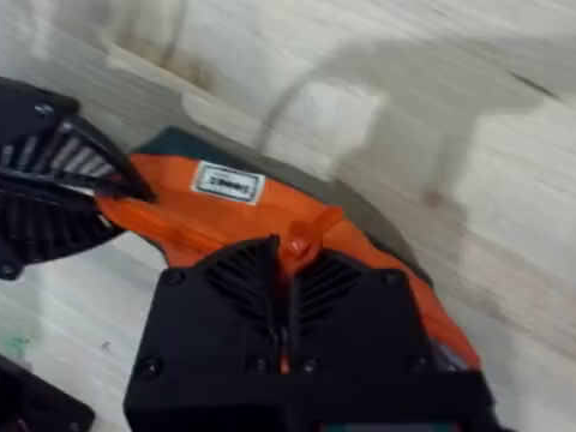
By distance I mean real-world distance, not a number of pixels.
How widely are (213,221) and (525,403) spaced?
255 millimetres

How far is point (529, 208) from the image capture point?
27.1 centimetres

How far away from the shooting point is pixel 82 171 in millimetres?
203

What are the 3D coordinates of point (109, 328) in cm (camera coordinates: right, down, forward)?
(-14.3, 9.0, 35.1)

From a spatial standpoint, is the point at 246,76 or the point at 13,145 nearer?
the point at 13,145

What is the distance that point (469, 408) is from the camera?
0.353ft

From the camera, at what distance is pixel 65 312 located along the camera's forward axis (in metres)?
0.35

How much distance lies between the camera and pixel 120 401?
1.209 ft

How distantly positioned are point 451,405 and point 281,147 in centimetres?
20.8

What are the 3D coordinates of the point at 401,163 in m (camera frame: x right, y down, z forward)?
(0.071, -0.033, 0.278)

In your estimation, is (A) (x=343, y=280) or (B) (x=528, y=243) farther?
(B) (x=528, y=243)

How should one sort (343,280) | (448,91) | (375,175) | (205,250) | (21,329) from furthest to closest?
(21,329) → (375,175) → (448,91) → (205,250) → (343,280)

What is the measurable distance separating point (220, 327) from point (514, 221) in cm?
21.4

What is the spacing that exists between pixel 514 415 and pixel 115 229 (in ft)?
0.96

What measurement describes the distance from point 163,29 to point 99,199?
0.13 metres

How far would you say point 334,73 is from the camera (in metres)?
0.27

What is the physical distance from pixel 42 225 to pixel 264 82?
15.4 cm

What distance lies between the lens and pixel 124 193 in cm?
21.2

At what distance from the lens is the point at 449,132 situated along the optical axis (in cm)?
26.8

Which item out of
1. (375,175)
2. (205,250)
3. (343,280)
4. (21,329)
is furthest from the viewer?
(21,329)

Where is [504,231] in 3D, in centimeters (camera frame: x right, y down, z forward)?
(13.6, 0.9, 27.7)

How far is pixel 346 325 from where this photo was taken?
0.454 ft
